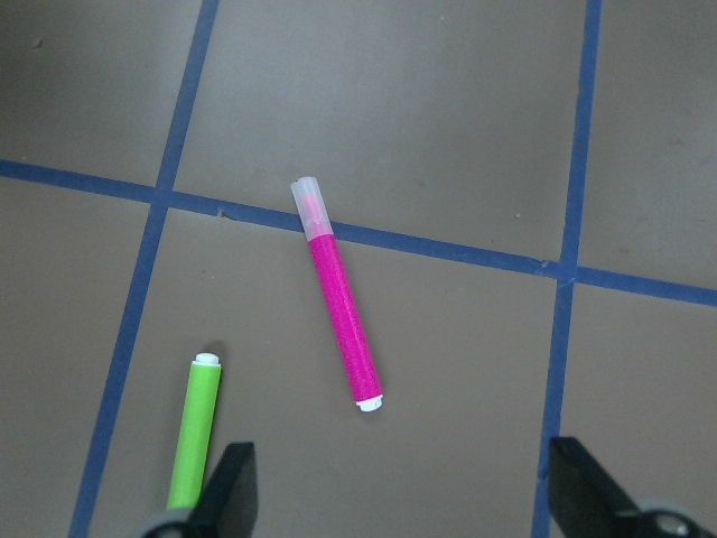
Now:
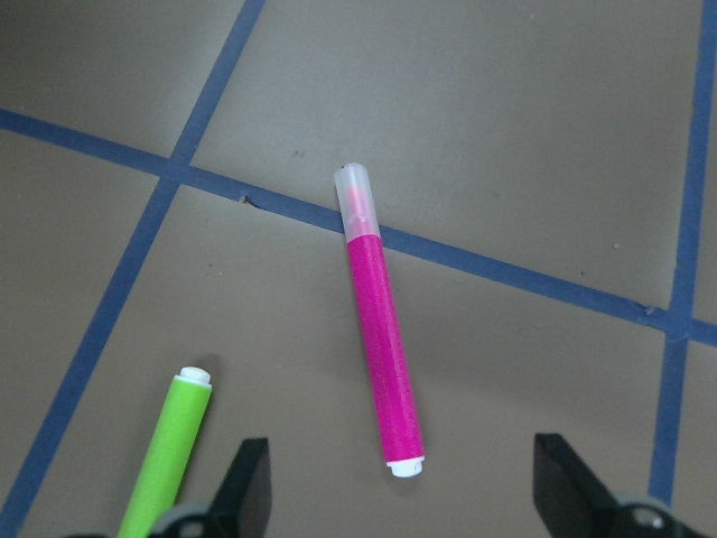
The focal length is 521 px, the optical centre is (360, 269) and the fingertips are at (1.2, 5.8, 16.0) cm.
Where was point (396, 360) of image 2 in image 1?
[355, 328]
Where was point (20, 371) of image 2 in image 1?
[74, 372]
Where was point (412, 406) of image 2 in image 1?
[370, 361]
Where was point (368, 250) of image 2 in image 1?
[324, 247]
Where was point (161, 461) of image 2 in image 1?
[193, 424]
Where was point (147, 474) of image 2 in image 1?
[184, 435]
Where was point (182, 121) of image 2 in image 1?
[159, 153]
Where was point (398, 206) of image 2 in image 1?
[345, 204]
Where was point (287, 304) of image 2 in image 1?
[268, 295]
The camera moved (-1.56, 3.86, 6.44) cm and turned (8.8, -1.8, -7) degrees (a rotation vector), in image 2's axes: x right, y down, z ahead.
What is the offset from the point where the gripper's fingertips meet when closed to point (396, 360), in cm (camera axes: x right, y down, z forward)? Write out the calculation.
Match in image 1: (355, 328)
Lens distortion: small
Without the rotation = (355, 328) rotated by (-8.8, 1.8, 7) degrees = (359, 411)
Parallax in y = 411 - 360 = 51 px
Pixels from centre = 411 - 269 = 142 px
Depth = (focal length * move down - pixels from centre * move ahead) / parallax = (521 * 3.86 - 142 * 6.44) / 51 = (2011.06 - 914.48) / 51 = 1096.58 / 51 = 21.5 cm
Right of the camera = (x - centre x) * depth / focal length = (396 - 360) * 21.5 / 521 = 1.5 cm
Down from the camera = (y - centre y) * depth / focal length = (360 - 269) * 21.5 / 521 = 3.8 cm
Offset = (right, down, depth) - fingertips = (1.5, 3.8, 21.5) - (1.2, 5.8, 16.0) = (0.3, -2.0, 5.5) cm
Between the fingers? no
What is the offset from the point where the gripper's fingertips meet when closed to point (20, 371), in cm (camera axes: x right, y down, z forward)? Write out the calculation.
Match in image 1: (74, 372)
Lens distortion: small
Without the rotation = (74, 372) rotated by (-8.8, 1.8, 7) degrees = (69, 419)
Parallax in x = 69 - 20 = 49 px
Pixels from centre = 69 - 360 = -291 px
Depth = (focal length * move right - pixels from centre * move ahead) / parallax = (521 * (-1.56) - (-291) * 6.44) / 49 = (-812.76 - (-1874.04)) / 49 = 1061.28 / 49 = 21.7 cm
Right of the camera = (x - centre x) * depth / focal length = (20 - 360) * 21.7 / 521 = -14.2 cm
Down from the camera = (y - centre y) * depth / focal length = (371 - 269) * 21.7 / 521 = 4.2 cm
Offset = (right, down, depth) - fingertips = (-14.2, 4.2, 21.7) - (1.2, 5.8, 16.0) = (-15.4, -1.6, 5.7) cm
Between the fingers? no
